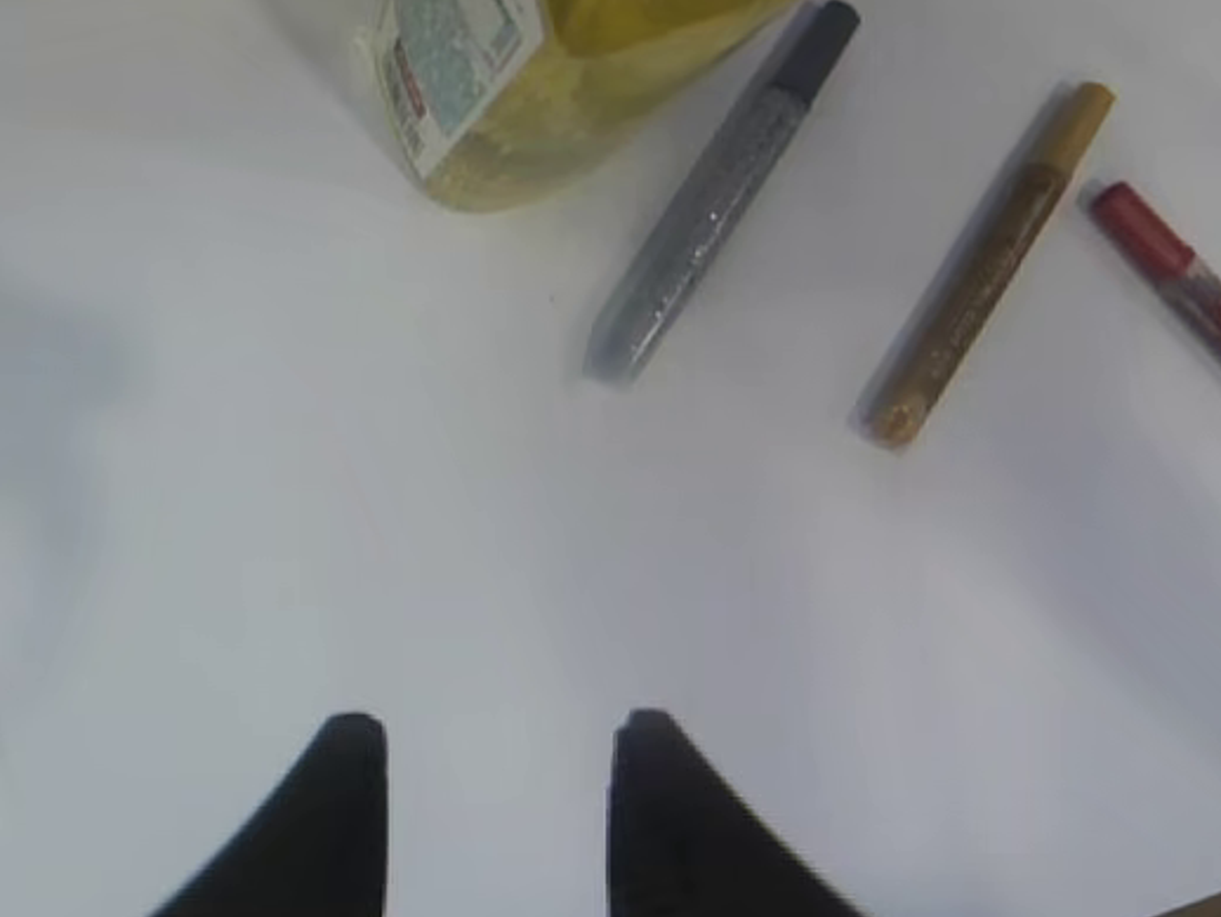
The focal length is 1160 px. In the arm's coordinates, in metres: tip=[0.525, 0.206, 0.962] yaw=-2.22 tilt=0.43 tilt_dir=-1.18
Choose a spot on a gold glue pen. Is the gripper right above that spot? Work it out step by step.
Gold glue pen: at (979, 284)
Going straight down, the gripper lands at: (326, 602)
Error right in the picture ≈ 0.193 m
Error up in the picture ≈ 0.094 m
Picture right, in the arm's axes = (cos(yaw), sin(yaw)) = (cos(-2.22), sin(-2.22)) = (-0.605, -0.797)
Picture up, in the arm's axes = (-sin(yaw), cos(yaw)) = (0.797, -0.605)
Move = error right × picture right + error up × picture up = 0.193 × (-0.605, -0.797) + 0.094 × (0.797, -0.605) = (-0.042, -0.211) m
Target = tip + move = (0.525, 0.206) + (-0.042, -0.211) = (0.483, -0.005) m
Length of the move = √((-0.042)² + (-0.211)²) = 0.215 m
Lined up (within 0.02 m)? 0.215 ≥ 0.02, so no
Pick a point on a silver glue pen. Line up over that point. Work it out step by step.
Silver glue pen: at (753, 137)
Going straight down, the gripper lands at: (326, 602)
Error right in the picture ≈ 0.119 m
Error up in the picture ≈ 0.131 m
Picture right, in the arm's axes = (cos(yaw), sin(yaw)) = (cos(-2.22), sin(-2.22)) = (-0.605, -0.797)
Picture up, in the arm's axes = (-sin(yaw), cos(yaw)) = (0.797, -0.605)
Move = error right × picture right + error up × picture up = 0.119 × (-0.605, -0.797) + 0.131 × (0.797, -0.605) = (0.032, -0.174) m
Target = tip + move = (0.525, 0.206) + (0.032, -0.174) = (0.557, 0.032) m
Length of the move = √(0.032² + (-0.174)²) = 0.177 m
Lined up to begin with (within 0.02 m)? 0.177 ≥ 0.02, so no
